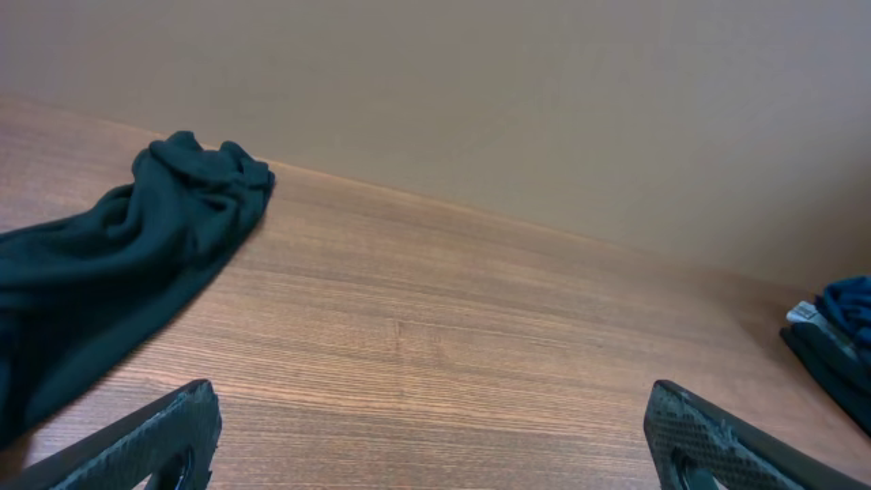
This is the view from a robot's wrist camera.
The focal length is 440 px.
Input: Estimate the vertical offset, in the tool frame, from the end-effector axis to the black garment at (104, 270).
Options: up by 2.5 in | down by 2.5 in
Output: down by 2.5 in
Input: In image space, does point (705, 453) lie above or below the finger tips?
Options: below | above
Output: below
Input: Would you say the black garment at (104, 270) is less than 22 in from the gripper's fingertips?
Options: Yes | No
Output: Yes
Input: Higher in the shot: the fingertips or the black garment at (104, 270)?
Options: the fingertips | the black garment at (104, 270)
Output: the black garment at (104, 270)
